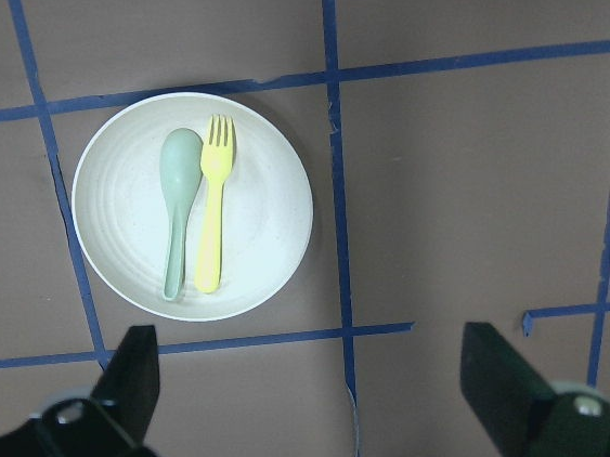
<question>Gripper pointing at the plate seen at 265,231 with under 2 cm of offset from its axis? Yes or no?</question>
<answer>No.</answer>
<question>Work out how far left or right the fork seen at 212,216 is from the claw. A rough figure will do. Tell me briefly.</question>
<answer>That's 7 cm to the left.</answer>
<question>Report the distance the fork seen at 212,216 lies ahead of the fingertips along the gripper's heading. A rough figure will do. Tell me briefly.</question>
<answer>About 28 cm along the axis.</answer>
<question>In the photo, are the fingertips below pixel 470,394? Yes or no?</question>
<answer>No.</answer>
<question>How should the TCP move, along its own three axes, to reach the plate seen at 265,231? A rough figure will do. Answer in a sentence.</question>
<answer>It's 2 cm to the left, 4 cm down and 29 cm forward in the gripper's frame.</answer>
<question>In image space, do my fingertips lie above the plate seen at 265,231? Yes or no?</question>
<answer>No.</answer>
